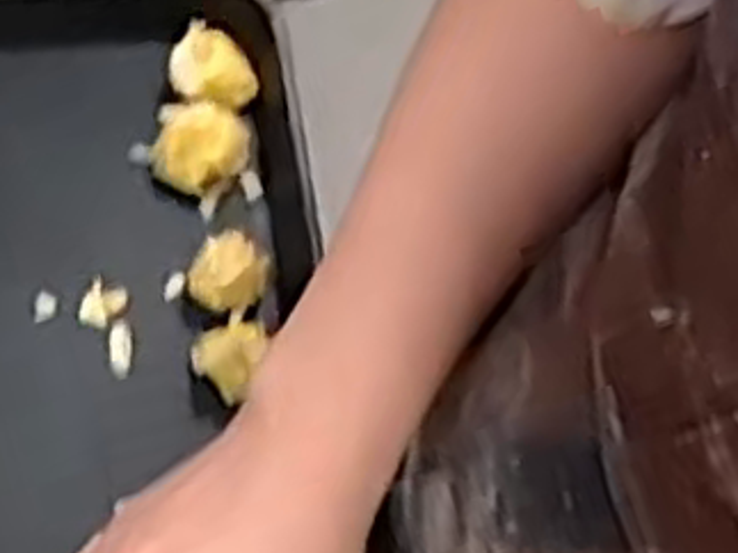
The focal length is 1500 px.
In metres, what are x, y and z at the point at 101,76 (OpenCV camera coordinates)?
(-0.112, -0.084, 0.623)

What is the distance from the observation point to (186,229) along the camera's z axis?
2.026ft

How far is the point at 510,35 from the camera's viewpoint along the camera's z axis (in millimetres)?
432

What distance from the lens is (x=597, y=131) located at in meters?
0.435

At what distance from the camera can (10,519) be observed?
571 millimetres

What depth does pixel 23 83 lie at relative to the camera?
618 mm

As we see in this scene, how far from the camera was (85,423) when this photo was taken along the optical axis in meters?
0.586

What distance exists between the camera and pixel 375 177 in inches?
17.64

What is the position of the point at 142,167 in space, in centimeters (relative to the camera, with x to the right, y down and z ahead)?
(-9.4, -4.5, 61.5)

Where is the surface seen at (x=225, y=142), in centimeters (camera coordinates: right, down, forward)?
(-5.7, -5.3, 59.3)

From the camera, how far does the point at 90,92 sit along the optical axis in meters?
0.623

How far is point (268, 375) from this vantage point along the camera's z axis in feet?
1.486
